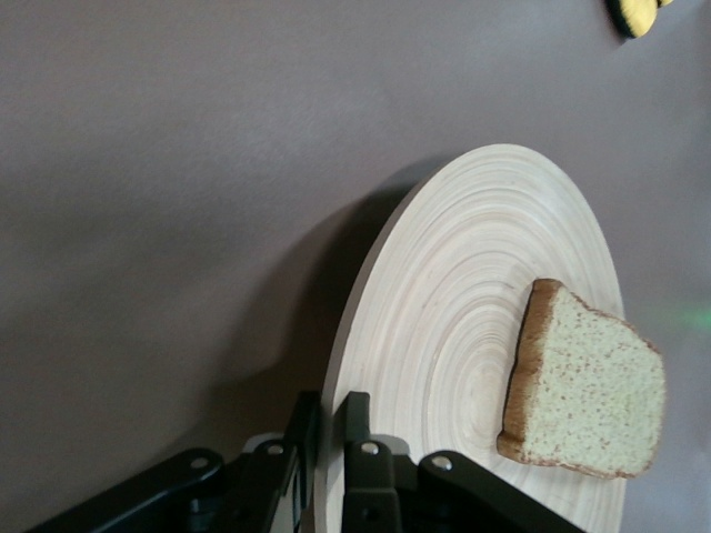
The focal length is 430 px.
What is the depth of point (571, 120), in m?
0.365
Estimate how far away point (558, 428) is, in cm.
23.7
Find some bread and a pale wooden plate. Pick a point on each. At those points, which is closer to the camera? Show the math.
Bread: pixel (583, 411), depth ≈ 24.9 cm
Pale wooden plate: pixel (500, 221), depth ≈ 22.3 cm
Compare the depths: 22.3 < 24.9
Closer to the camera: pale wooden plate
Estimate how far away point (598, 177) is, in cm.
39.5
